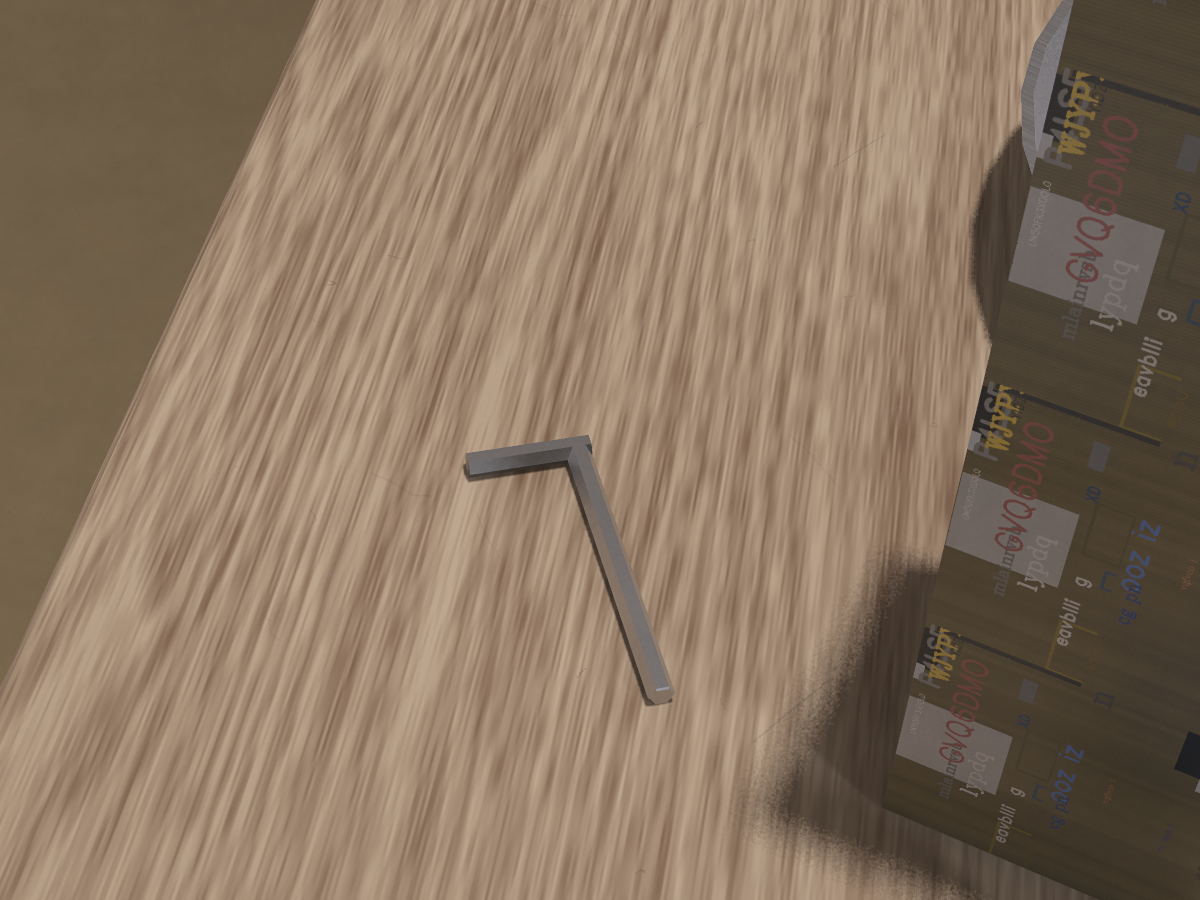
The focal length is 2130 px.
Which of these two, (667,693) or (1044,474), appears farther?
(667,693)

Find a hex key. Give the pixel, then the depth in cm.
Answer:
(603, 539), 45.6 cm

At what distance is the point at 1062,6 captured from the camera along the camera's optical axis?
0.53m

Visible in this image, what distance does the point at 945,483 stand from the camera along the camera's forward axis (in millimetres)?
479

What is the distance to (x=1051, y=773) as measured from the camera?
15.17 inches

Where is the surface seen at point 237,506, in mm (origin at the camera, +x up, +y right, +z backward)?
(-12, -79, -464)

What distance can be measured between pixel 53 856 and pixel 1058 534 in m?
0.20

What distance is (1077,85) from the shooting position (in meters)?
0.29

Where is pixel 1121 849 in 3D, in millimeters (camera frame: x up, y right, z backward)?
(-73, 96, -390)

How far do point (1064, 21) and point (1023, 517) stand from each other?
223mm

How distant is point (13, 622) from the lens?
51.61 inches

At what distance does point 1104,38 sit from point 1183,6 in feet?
0.04

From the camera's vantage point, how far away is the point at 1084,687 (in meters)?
0.37

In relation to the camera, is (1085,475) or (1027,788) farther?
(1027,788)

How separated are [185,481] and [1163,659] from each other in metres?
0.22

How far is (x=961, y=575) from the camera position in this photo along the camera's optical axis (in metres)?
0.36

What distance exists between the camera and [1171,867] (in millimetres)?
387

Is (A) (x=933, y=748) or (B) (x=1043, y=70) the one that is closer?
(A) (x=933, y=748)
